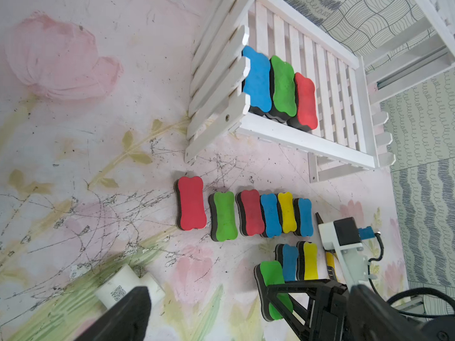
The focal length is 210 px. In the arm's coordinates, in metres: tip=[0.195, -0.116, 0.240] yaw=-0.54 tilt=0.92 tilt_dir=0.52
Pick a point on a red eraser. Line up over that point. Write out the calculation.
Red eraser: at (191, 219)
Where the gripper would land: (156, 266)
Error right in the picture ≈ 0.036 m
Error up in the picture ≈ 0.057 m
Picture right, in the arm's axes = (cos(yaw), sin(yaw)) = (cos(-0.54), sin(-0.54)) = (0.858, -0.514)
Picture up, in the arm's axes = (-sin(yaw), cos(yaw)) = (0.514, 0.858)
Move = error right · picture right + error up · picture up = 0.036 · (0.858, -0.514) + 0.057 · (0.514, 0.858) = (0.060, 0.030) m
New position = tip + move = (0.195, -0.116) + (0.060, 0.030) = (0.255, -0.086) m
Distance to move = √(0.060² + 0.030²) = 0.067 m
Lined up before the move (within 0.02 m)? 0.067 ≥ 0.02, so no
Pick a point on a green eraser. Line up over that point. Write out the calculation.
Green eraser: at (225, 231)
Where the gripper would land: (156, 266)
Error right in the picture ≈ 0.089 m
Error up in the picture ≈ 0.044 m
Picture right, in the arm's axes = (cos(yaw), sin(yaw)) = (cos(-0.54), sin(-0.54)) = (0.858, -0.514)
Picture up, in the arm's axes = (-sin(yaw), cos(yaw)) = (0.514, 0.858)
Move = error right · picture right + error up · picture up = 0.089 · (0.858, -0.514) + 0.044 · (0.514, 0.858) = (0.099, -0.008) m
New position = tip + move = (0.195, -0.116) + (0.099, -0.008) = (0.294, -0.124) m
Distance to move = √(0.099² + (-0.008)²) = 0.099 m
Lined up before the move (within 0.02 m)? 0.099 ≥ 0.02, so no
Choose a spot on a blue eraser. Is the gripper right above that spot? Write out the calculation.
Blue eraser: at (268, 201)
Where the gripper would land: (156, 266)
Error right in the picture ≈ 0.173 m
Error up in the picture ≈ 0.096 m
Picture right, in the arm's axes = (cos(yaw), sin(yaw)) = (cos(-0.54), sin(-0.54)) = (0.858, -0.514)
Picture up, in the arm's axes = (-sin(yaw), cos(yaw)) = (0.514, 0.858)
Move = error right · picture right + error up · picture up = 0.173 · (0.858, -0.514) + 0.096 · (0.514, 0.858) = (0.198, -0.007) m
New position = tip + move = (0.195, -0.116) + (0.198, -0.007) = (0.393, -0.123) m
Distance to move = √(0.198² + (-0.007)²) = 0.198 m
Lined up (within 0.02 m)? 0.198 ≥ 0.02, so no
